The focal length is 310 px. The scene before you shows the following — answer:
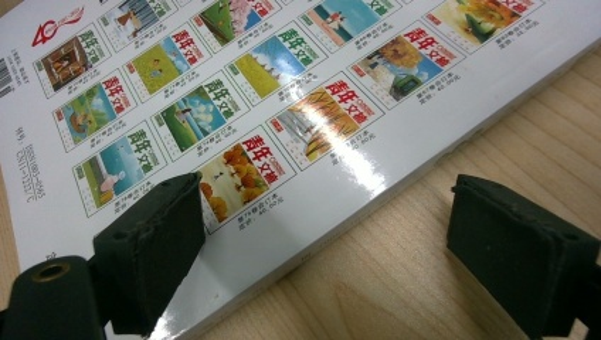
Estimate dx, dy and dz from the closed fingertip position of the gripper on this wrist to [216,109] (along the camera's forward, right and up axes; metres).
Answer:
(0.007, -0.041, 0.030)

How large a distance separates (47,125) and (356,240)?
0.464 feet

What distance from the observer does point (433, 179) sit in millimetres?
110

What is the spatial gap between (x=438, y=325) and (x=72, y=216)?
133 millimetres

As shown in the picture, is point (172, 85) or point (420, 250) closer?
point (420, 250)

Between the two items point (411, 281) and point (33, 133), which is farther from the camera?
point (33, 133)

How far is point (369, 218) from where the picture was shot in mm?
109

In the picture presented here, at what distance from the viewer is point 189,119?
12.0 cm

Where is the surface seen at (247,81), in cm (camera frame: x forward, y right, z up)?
(12.1, -2.1, 3.5)

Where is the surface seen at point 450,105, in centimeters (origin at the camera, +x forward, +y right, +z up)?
(10.1, 5.0, 2.1)

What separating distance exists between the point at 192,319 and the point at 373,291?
0.183 ft

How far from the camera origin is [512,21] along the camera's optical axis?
10.8cm

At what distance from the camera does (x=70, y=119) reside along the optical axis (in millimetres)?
133

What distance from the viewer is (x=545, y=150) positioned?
0.351 feet

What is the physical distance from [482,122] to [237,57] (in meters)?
0.094

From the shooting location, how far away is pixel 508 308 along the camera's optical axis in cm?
6.6

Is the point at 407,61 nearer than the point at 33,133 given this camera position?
Yes

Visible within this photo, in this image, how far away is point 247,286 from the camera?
9.4 centimetres

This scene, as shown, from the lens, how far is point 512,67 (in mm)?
102

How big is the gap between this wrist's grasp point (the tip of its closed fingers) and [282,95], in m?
0.038

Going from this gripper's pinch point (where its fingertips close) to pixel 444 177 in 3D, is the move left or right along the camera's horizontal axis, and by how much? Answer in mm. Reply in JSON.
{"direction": "right", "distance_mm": 43}

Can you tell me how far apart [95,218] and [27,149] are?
65 mm

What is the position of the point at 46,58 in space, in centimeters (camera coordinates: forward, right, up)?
(15.1, -12.6, 5.5)

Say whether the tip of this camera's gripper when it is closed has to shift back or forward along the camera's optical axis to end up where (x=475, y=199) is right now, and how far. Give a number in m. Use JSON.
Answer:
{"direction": "back", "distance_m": 0.038}

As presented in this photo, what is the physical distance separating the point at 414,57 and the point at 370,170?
4.6 centimetres
